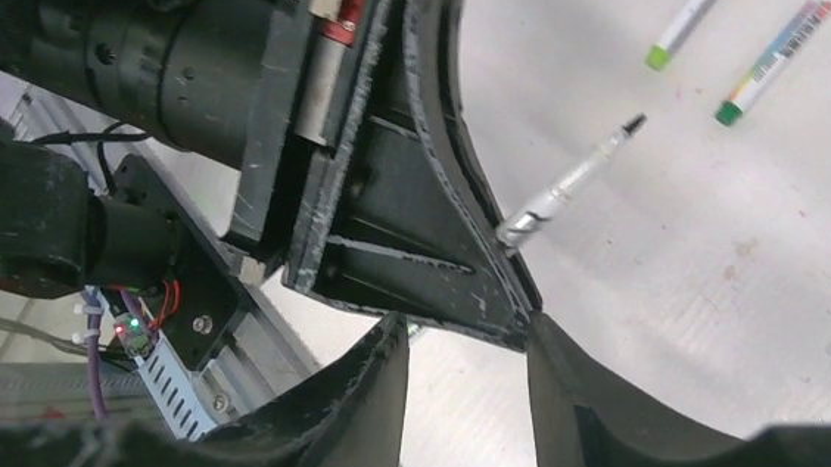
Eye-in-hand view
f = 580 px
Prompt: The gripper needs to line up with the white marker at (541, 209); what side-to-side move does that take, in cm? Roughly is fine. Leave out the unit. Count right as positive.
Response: 2

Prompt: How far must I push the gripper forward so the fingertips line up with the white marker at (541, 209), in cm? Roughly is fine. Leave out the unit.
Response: 5

